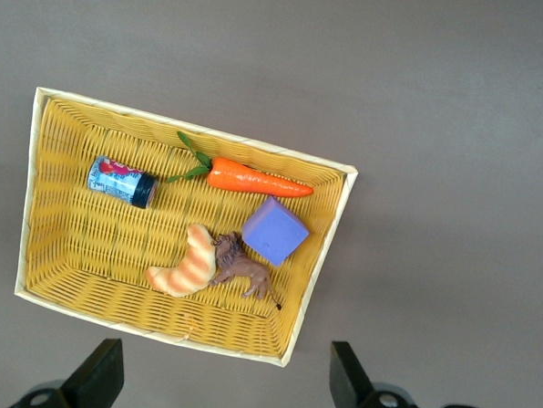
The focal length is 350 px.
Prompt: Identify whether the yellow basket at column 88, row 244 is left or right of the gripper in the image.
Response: It's left for the yellow basket at column 88, row 244.

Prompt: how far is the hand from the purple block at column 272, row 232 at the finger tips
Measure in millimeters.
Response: Distance is 289 millimeters.

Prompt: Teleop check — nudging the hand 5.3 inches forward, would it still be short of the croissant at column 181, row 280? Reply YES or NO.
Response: YES

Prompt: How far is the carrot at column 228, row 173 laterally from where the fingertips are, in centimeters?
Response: Just about 1.9 centimeters left.

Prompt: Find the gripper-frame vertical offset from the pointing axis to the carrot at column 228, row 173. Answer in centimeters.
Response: The gripper should go 8.5 centimeters up.

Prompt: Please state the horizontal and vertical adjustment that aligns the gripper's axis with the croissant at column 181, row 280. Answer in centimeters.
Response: Go 8.7 centimeters left and 6.2 centimeters down.

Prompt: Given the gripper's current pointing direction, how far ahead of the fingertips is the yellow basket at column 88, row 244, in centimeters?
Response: The yellow basket at column 88, row 244 is 35.6 centimeters ahead.

